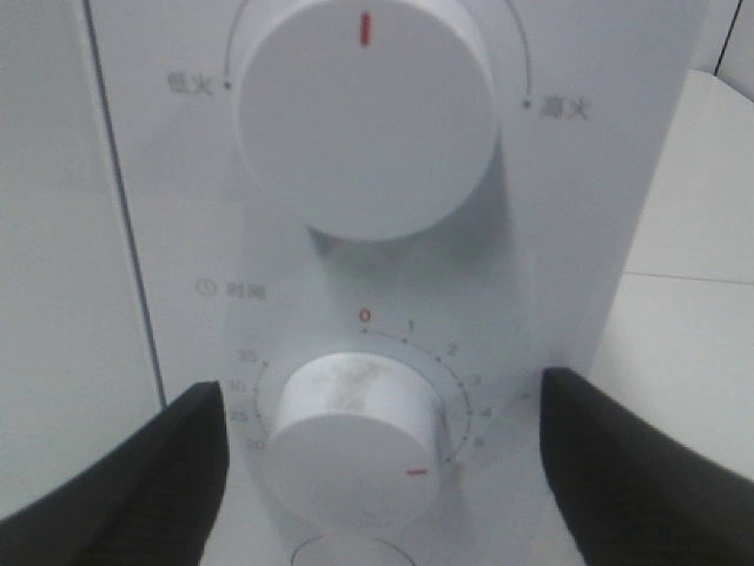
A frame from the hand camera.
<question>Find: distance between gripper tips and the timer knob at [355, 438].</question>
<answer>9 millimeters</answer>
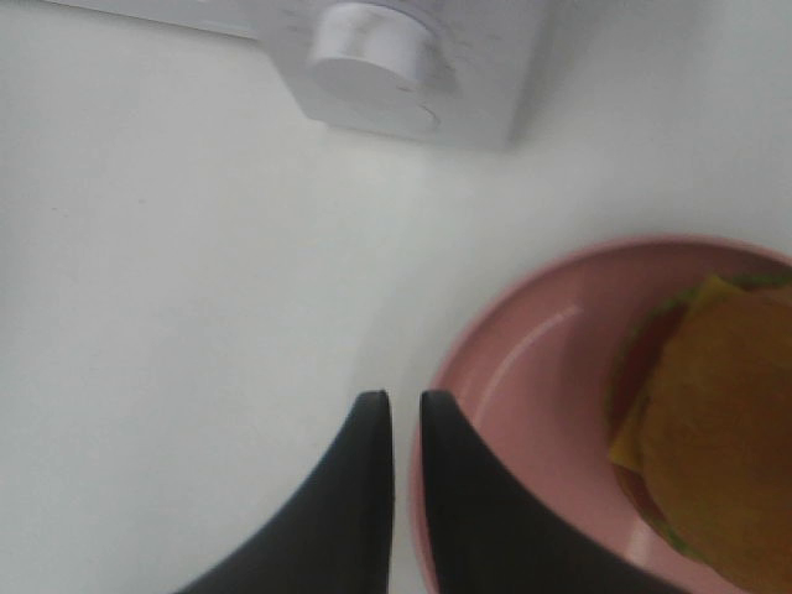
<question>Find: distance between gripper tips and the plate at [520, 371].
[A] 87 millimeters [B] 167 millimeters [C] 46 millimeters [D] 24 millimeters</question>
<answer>B</answer>
